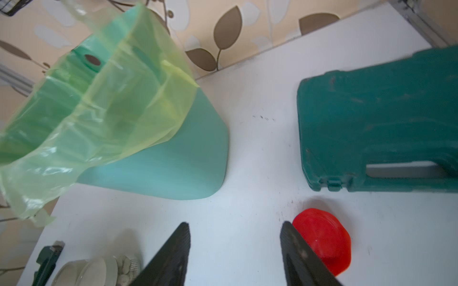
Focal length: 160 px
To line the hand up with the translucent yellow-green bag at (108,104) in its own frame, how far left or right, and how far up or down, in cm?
The gripper should go 10.5 cm to the left and 5.3 cm up.
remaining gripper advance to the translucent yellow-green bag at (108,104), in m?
0.069 m in the pointing direction.
